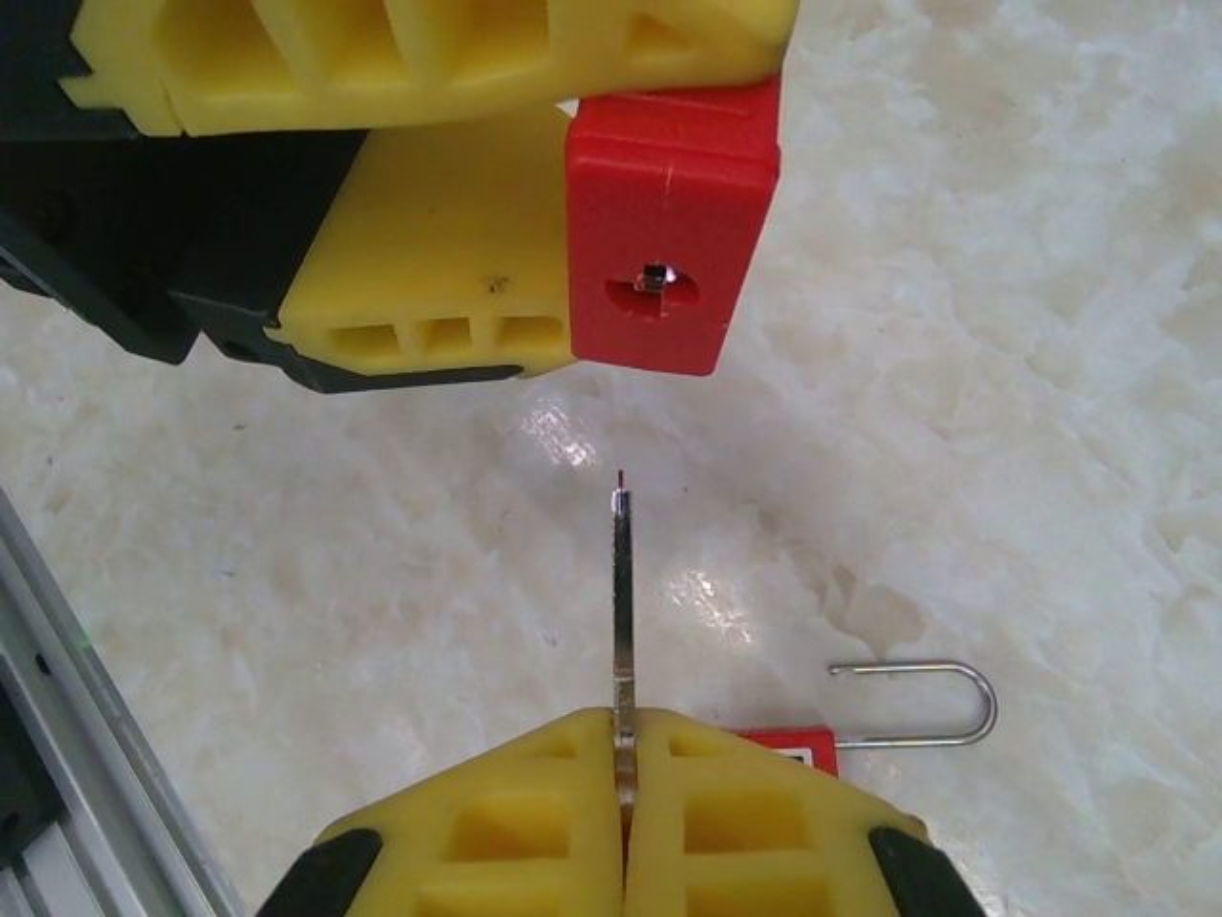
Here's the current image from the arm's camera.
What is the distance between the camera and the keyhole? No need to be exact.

9cm from the camera.

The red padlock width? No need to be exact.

I'd put it at 2cm.

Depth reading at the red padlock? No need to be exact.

It's roughly 7cm from the lens.

